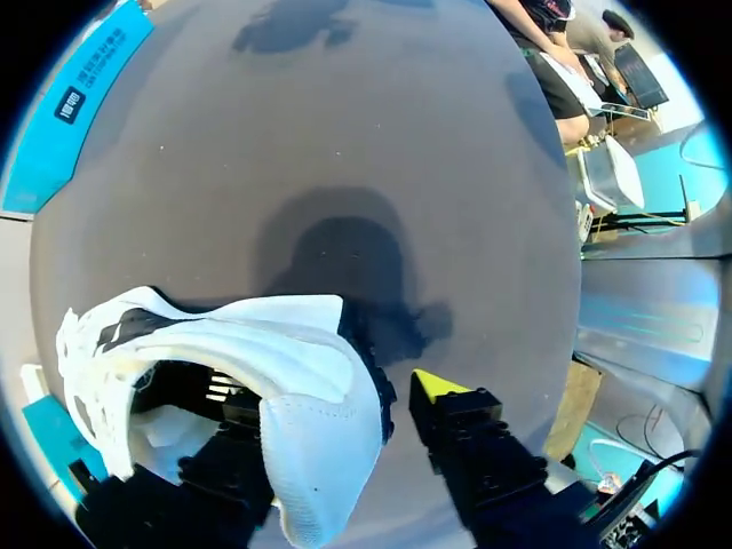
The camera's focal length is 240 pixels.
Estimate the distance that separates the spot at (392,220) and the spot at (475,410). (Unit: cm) 12 cm
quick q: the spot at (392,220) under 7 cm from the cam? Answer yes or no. No
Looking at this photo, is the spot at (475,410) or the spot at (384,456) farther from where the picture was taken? The spot at (384,456)
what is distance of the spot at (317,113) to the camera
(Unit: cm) 15 cm
